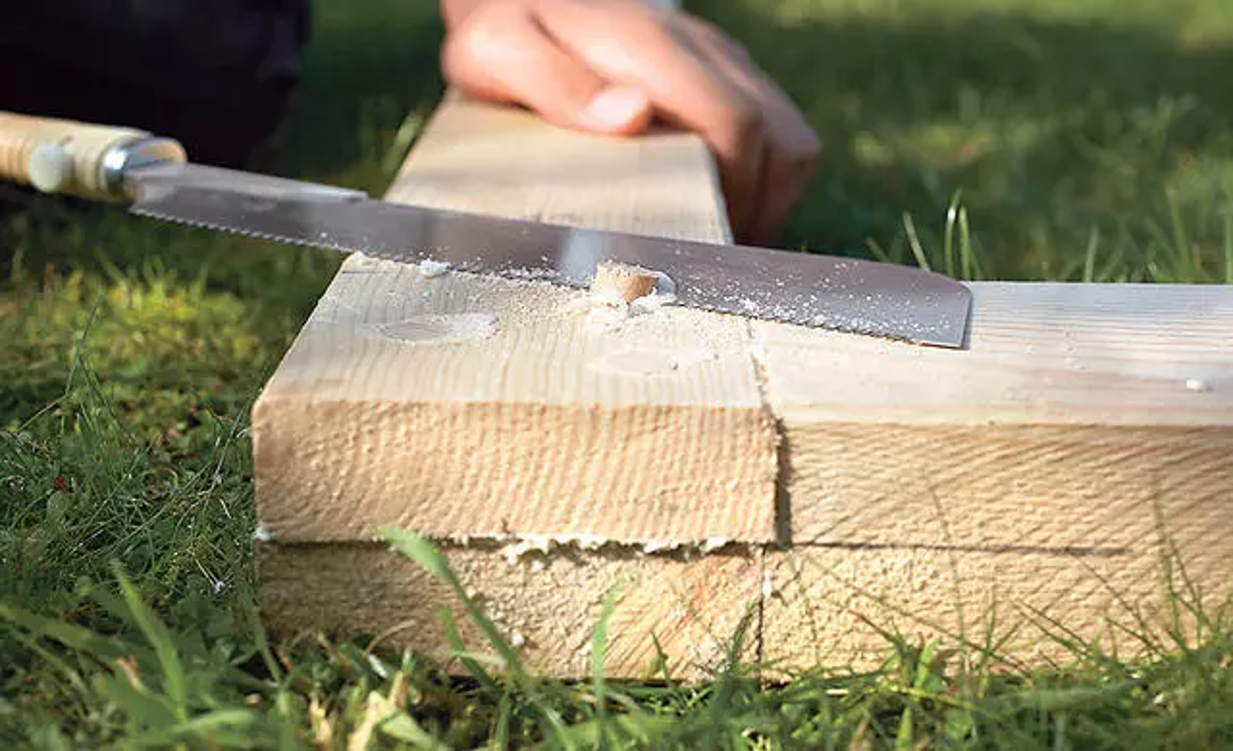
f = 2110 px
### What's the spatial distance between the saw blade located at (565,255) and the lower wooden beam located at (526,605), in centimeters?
8.2 centimeters.

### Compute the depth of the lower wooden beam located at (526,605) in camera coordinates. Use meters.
0.372 meters.

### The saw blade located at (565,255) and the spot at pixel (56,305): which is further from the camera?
The spot at pixel (56,305).

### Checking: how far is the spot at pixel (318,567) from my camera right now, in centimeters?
36.7 centimeters.

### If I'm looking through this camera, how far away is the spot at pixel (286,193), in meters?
0.460 meters.

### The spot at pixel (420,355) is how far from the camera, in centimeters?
37.3 centimeters.

